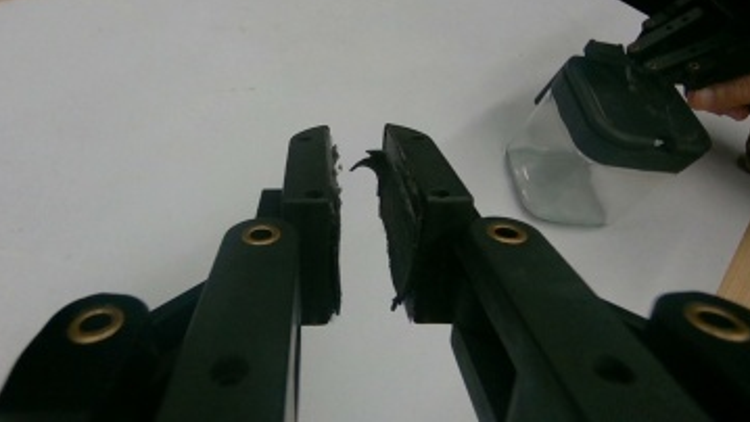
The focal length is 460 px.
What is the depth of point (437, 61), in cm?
40.6
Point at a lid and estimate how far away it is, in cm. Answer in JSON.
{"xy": [636, 128], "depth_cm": 24.4}
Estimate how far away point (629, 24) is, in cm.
53.4
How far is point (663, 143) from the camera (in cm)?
24.5
